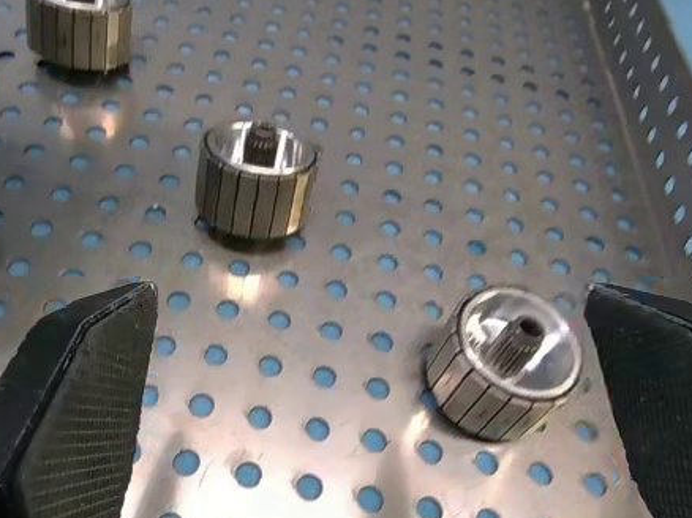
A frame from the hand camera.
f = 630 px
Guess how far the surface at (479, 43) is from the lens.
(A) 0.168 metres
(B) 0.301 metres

B

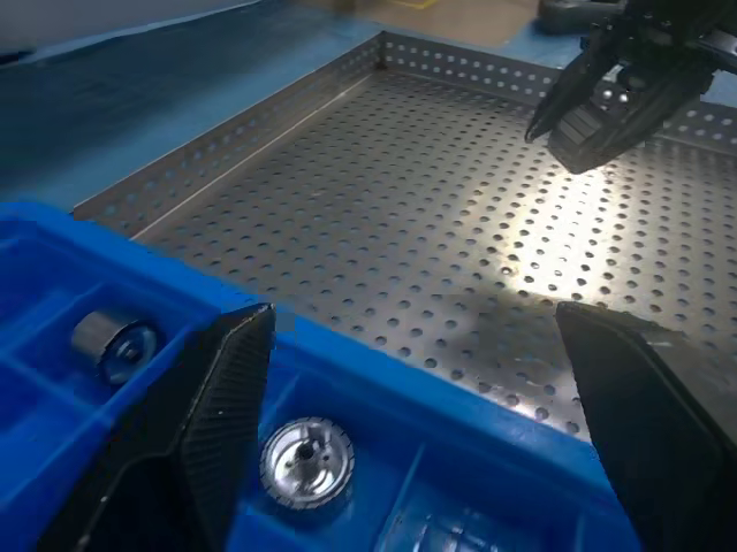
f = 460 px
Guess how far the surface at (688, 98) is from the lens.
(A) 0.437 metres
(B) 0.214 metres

B

